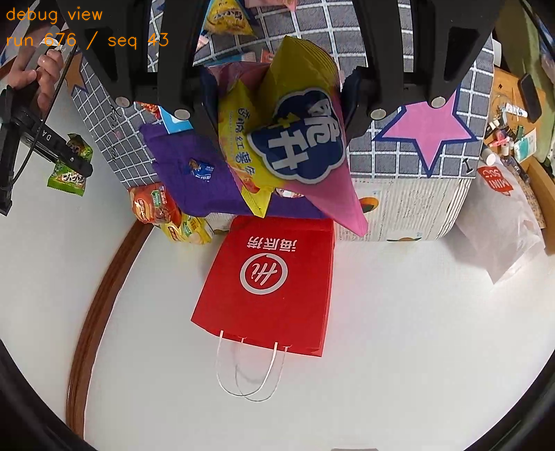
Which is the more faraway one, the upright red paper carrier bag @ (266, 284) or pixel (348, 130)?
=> The upright red paper carrier bag @ (266, 284).
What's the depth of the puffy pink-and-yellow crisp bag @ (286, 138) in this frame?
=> 7 cm.
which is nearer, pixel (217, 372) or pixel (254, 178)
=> Pixel (254, 178).
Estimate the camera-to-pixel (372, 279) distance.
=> 41 cm.
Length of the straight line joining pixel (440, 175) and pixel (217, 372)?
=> 58 cm.
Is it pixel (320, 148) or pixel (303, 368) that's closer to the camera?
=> Pixel (320, 148).
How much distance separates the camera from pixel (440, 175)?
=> 29 cm.
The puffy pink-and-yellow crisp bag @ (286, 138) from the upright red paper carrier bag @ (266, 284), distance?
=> 31 cm.
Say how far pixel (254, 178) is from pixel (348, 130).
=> 5 cm.
